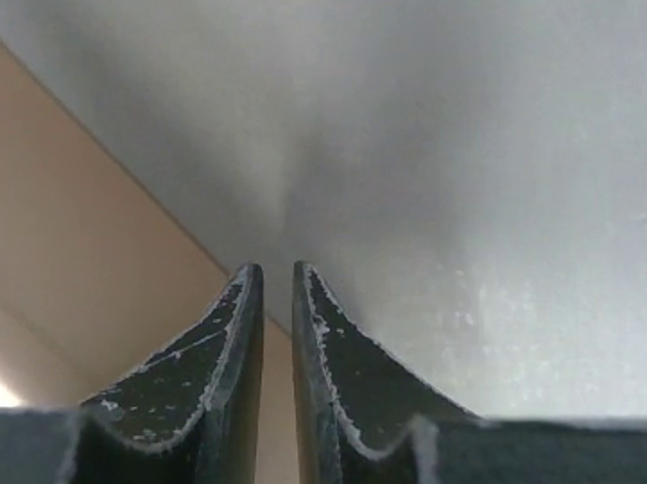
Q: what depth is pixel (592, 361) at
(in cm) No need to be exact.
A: 16 cm.
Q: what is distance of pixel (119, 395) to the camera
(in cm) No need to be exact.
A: 8 cm.
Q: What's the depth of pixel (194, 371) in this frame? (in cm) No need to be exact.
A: 9 cm.
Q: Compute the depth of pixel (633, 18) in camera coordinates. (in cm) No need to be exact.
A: 12 cm.
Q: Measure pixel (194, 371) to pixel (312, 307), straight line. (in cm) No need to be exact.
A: 3 cm.
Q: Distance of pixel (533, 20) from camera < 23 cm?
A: Yep.
